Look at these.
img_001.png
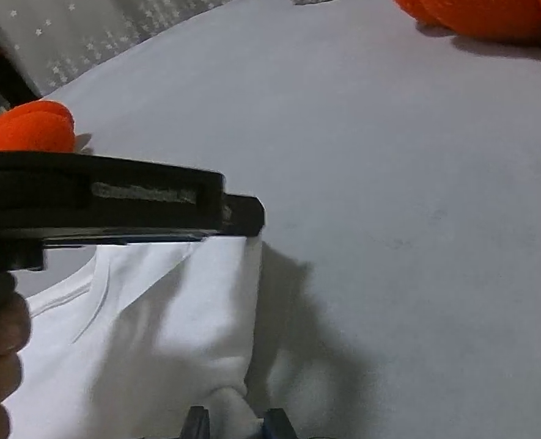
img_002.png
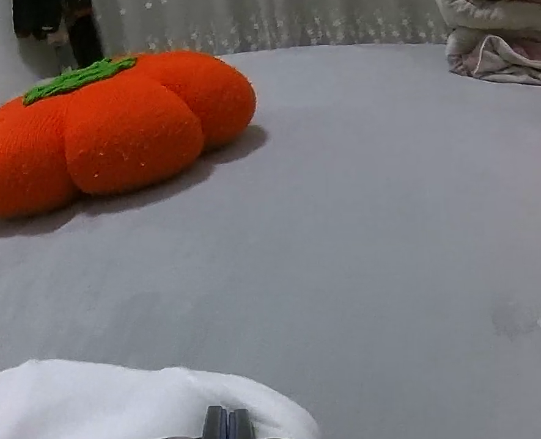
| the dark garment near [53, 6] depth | 209.0 cm |
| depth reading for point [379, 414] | 17.1 cm |
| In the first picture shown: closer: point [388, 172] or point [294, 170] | point [388, 172] |
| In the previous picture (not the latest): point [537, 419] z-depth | 12.3 cm |
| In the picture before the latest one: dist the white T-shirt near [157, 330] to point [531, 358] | 16.7 cm |
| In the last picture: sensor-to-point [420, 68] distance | 85.6 cm |
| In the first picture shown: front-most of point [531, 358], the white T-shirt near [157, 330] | point [531, 358] |
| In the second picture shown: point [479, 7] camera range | 70.1 cm |
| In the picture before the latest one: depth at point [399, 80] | 35.6 cm |
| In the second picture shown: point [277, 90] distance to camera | 74.1 cm |
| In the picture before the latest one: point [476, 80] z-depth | 30.7 cm |
